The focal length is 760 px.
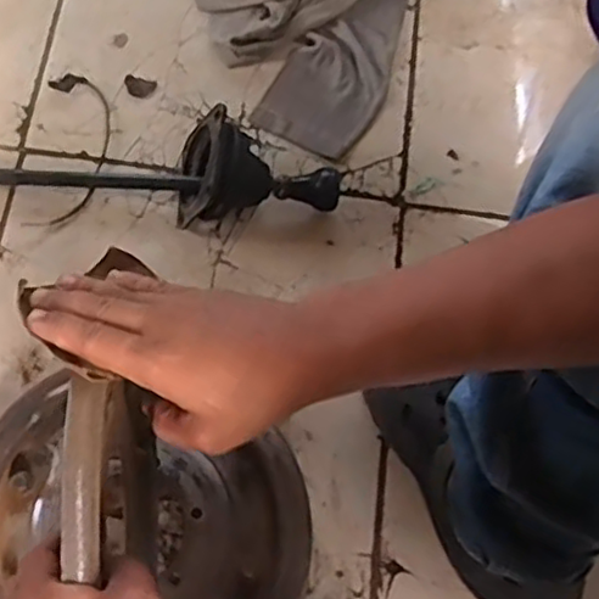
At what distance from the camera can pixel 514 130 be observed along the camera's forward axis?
835 millimetres

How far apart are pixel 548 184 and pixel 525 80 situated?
490 mm

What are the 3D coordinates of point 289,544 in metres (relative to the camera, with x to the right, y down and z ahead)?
(-0.012, 0.210, 0.660)

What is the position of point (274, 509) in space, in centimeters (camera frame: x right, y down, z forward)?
(-2.5, 18.2, 66.5)

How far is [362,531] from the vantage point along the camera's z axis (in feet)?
2.284

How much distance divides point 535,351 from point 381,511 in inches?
15.14

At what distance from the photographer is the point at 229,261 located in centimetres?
76.9

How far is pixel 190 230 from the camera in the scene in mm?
771

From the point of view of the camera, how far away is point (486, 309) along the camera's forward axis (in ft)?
1.164

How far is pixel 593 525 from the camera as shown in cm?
56.2

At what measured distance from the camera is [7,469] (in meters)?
0.647

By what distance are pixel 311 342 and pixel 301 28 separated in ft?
1.817

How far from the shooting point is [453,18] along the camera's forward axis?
2.900ft

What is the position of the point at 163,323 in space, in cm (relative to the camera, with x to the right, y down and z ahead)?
(-7.3, 1.3, 39.5)

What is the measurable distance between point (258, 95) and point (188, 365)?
20.07 inches

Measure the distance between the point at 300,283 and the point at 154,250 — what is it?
15.0cm

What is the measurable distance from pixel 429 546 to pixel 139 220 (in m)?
0.410

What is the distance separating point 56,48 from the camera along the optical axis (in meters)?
0.809
